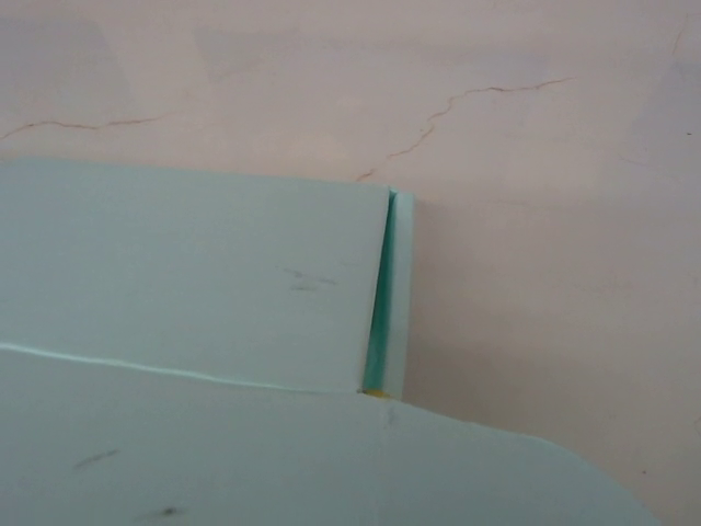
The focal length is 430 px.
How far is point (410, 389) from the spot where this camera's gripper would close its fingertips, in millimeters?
61

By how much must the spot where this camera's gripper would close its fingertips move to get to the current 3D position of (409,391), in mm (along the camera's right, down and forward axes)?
(20, 11, 56)

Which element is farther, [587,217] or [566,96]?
[566,96]

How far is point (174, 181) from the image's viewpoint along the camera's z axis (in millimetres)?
195

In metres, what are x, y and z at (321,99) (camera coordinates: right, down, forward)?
(-0.015, -0.091, 0.238)

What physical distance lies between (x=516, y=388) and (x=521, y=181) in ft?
0.327

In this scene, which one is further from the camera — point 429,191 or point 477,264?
point 429,191

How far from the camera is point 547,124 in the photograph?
0.728ft

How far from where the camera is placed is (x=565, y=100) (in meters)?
0.232

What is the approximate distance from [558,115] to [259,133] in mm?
158

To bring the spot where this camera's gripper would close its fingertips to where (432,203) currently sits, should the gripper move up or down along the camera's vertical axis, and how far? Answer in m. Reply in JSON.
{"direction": "up", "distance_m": 0.061}

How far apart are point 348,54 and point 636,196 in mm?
176

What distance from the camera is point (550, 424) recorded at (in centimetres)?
14.2

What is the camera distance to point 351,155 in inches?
8.40

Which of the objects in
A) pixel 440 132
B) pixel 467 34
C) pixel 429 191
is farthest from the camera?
pixel 467 34

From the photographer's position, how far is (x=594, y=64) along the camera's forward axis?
0.249m

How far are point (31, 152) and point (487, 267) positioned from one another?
9.20 inches

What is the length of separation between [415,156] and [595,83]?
11.9 centimetres

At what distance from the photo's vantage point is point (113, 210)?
0.178 m

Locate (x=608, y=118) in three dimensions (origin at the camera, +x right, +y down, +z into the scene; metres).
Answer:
(0.136, -0.075, 0.223)

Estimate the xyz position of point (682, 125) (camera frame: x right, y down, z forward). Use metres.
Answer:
(0.172, -0.071, 0.219)

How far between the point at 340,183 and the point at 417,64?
111 millimetres

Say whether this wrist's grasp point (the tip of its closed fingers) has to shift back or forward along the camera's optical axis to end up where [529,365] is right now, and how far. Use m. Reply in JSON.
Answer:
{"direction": "forward", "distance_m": 0.060}

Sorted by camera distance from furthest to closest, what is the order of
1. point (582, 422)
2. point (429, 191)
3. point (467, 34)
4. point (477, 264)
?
point (467, 34)
point (429, 191)
point (477, 264)
point (582, 422)

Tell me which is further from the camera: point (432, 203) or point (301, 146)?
point (301, 146)

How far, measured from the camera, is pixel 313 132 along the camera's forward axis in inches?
8.81

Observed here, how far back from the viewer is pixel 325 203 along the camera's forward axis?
0.596 ft
